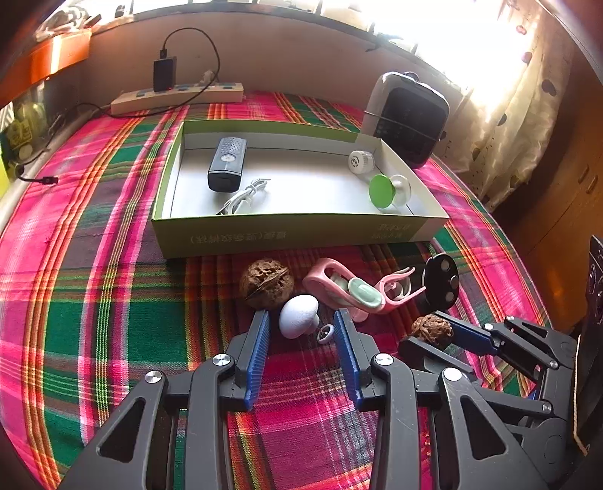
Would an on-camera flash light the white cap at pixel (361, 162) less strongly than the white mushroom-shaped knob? Yes
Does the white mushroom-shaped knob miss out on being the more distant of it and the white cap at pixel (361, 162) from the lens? Yes
